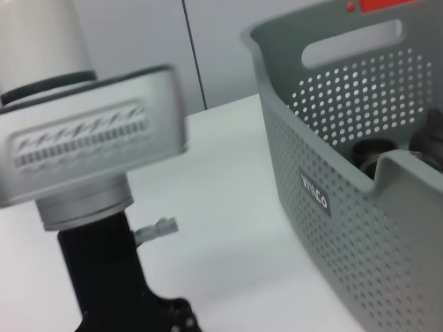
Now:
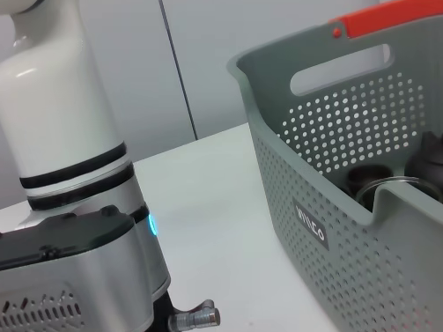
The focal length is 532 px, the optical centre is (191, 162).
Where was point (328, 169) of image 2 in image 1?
[335, 142]
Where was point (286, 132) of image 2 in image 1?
[295, 104]
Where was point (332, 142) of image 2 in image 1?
[340, 115]
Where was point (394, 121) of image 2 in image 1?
[401, 97]
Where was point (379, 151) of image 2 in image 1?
[385, 126]
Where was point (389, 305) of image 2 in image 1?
[385, 269]
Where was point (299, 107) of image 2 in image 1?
[310, 80]
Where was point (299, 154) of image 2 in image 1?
[307, 126]
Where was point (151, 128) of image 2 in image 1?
hidden
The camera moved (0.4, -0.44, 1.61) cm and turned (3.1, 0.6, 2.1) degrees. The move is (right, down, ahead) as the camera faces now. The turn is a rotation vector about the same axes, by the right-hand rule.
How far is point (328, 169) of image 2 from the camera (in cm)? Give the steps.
Match in image 1: (335, 142)
Lens distortion: small
With the camera's turn undone = (335, 142) rotated by (-3.1, -0.6, -2.1) degrees = (329, 166)
Parallax in y = 166 - 169 = -3 px, too small to triangulate
Depth by eye ≈ 60.0 cm
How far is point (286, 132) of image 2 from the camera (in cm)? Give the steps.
Match in image 1: (295, 104)
Lens distortion: small
With the camera's turn undone = (295, 104) rotated by (-3.1, -0.6, -2.1) degrees = (287, 129)
Parallax in y = 129 - 132 = -3 px, too small to triangulate
Depth by eye ≈ 56.8 cm
